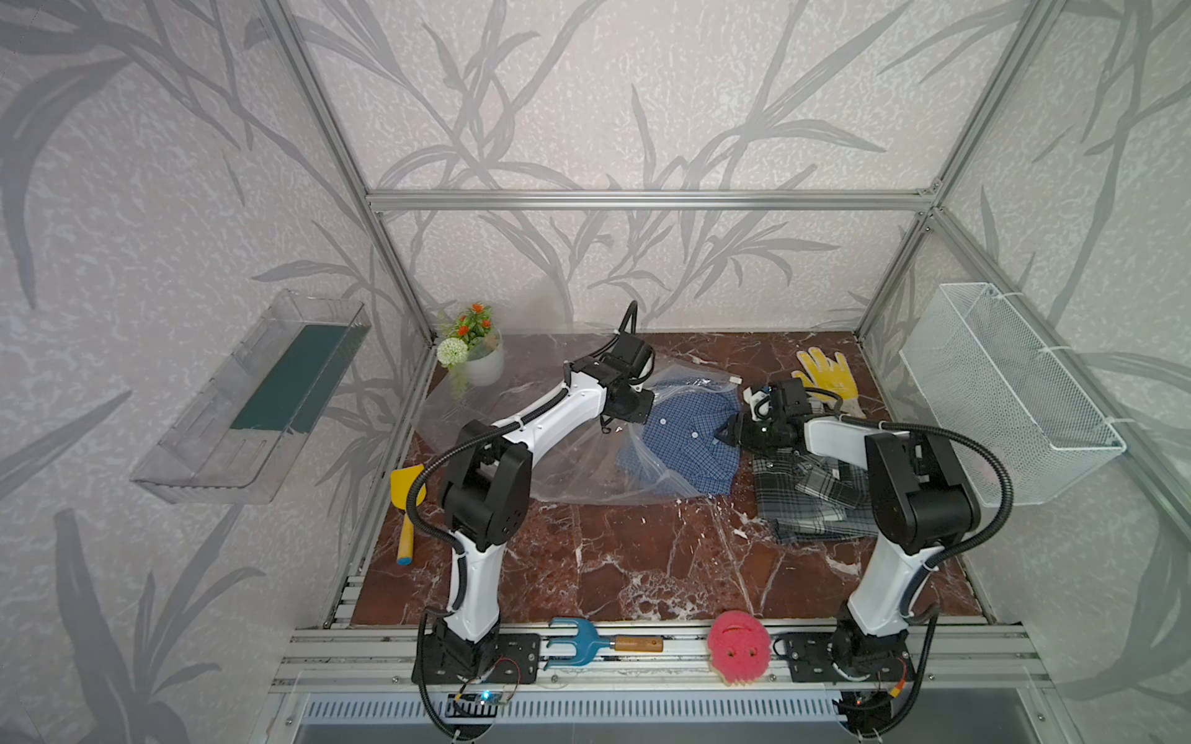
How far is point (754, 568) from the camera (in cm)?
84.9
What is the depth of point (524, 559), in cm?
85.7
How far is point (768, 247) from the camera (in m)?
1.077
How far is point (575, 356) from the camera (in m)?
1.176
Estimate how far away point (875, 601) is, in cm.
61.4
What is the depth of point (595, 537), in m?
0.881
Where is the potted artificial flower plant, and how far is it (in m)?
(474, 354), 1.007 m
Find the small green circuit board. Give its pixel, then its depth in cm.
(487, 697), 71.8 cm
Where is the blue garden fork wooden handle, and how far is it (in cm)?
(590, 644), 74.5 cm
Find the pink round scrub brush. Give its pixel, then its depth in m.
(739, 643), 0.733 m
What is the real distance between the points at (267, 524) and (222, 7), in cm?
76.0
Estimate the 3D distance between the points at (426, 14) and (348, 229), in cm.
42.8
